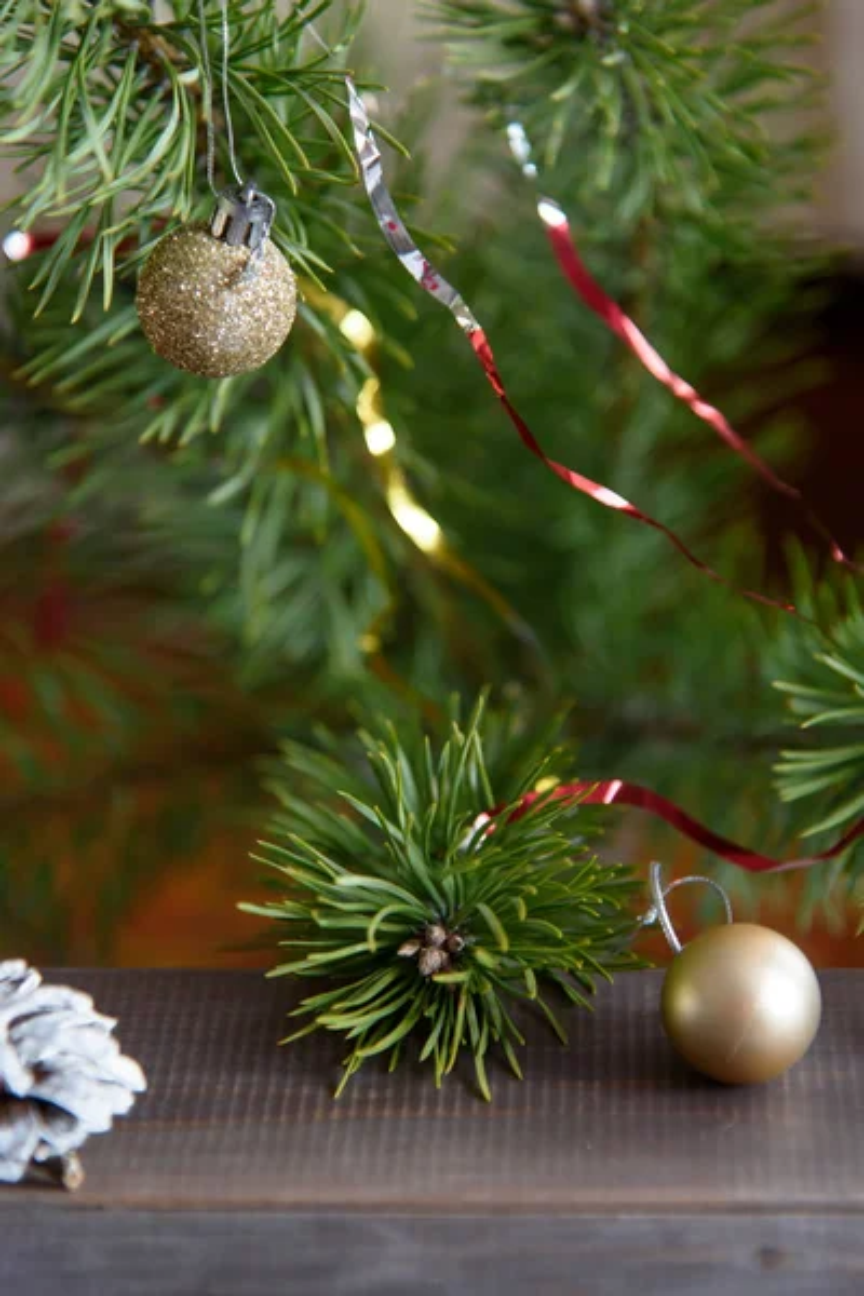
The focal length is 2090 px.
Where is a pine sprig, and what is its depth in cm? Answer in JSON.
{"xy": [437, 893], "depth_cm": 49.6}
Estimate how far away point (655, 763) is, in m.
0.651
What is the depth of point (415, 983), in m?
0.497
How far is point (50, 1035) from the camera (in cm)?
46.2
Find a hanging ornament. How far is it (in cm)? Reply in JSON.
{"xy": [735, 996], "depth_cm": 47.9}
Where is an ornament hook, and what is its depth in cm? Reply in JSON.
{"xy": [666, 893], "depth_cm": 51.1}
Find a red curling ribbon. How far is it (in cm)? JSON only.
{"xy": [480, 342], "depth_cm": 52.8}
